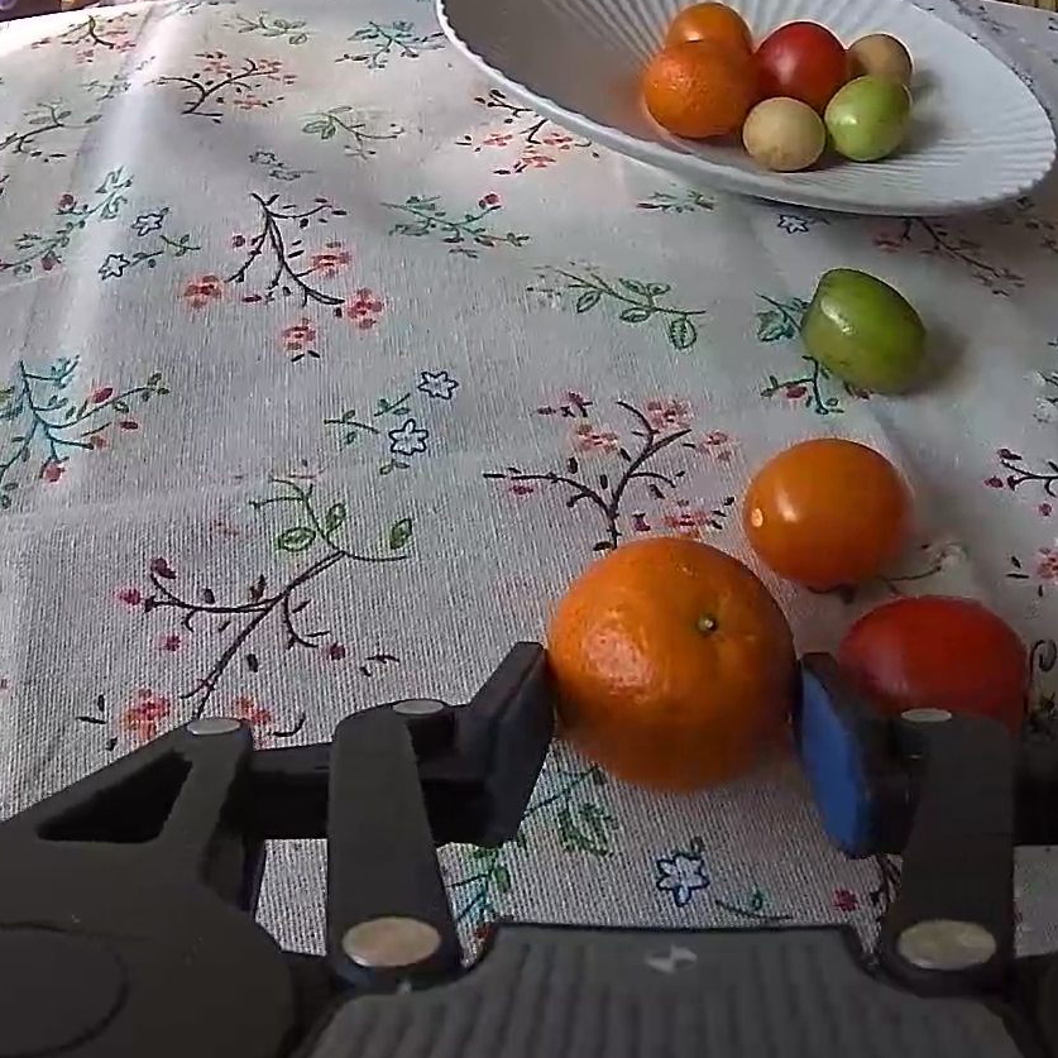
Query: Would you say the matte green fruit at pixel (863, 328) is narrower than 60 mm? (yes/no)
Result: yes
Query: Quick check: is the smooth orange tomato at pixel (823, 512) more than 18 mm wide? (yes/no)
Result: yes
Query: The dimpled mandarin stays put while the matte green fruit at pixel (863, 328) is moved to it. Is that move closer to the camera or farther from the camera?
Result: closer
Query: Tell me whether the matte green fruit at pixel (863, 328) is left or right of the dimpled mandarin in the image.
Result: right
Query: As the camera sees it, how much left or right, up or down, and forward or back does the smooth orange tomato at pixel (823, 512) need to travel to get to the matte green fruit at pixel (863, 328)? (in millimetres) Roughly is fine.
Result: right by 17 mm, up by 42 mm, forward by 43 mm
